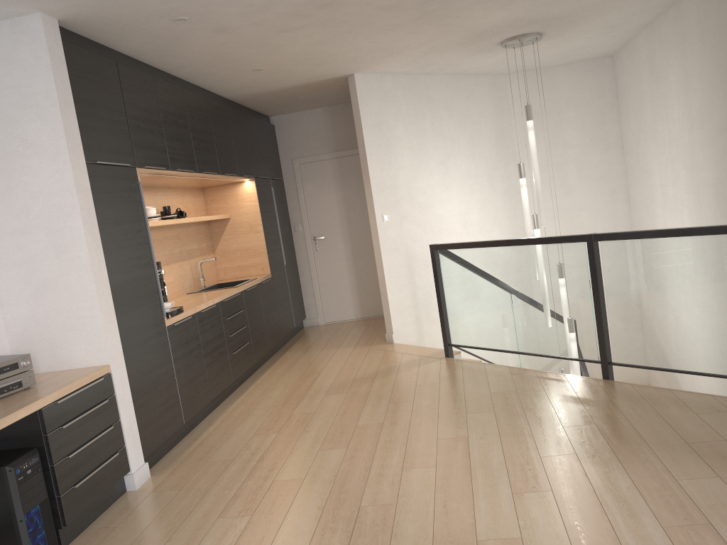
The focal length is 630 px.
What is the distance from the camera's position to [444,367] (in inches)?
206

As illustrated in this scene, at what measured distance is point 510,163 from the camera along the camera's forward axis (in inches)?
295

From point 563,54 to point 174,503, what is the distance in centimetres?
586

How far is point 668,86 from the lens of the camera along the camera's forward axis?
570 centimetres

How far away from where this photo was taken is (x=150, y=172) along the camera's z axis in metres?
4.39

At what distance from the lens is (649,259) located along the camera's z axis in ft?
12.8

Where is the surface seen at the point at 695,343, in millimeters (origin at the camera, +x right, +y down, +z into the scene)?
(1996, 425, 3786)

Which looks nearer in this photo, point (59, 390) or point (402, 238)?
point (59, 390)

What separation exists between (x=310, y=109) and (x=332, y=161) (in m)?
0.69

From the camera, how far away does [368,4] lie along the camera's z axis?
4.10 metres

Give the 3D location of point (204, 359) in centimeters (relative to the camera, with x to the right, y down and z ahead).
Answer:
(-122, 67, 485)

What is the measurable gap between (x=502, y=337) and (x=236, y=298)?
2383 millimetres

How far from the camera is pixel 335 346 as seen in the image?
21.9ft

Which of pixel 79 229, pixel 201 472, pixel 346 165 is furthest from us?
pixel 346 165

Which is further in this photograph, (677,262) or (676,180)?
(676,180)

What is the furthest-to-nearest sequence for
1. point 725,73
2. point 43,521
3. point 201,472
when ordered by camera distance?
point 725,73 → point 201,472 → point 43,521

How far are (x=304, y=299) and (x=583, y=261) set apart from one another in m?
4.46

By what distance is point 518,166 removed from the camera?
5873 millimetres

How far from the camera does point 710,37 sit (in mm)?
4721

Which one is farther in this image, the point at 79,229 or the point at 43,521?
the point at 79,229

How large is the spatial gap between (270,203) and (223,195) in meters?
0.59

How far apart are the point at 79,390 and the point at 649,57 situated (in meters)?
5.76

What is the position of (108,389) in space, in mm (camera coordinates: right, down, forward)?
(-1427, 653, 3521)
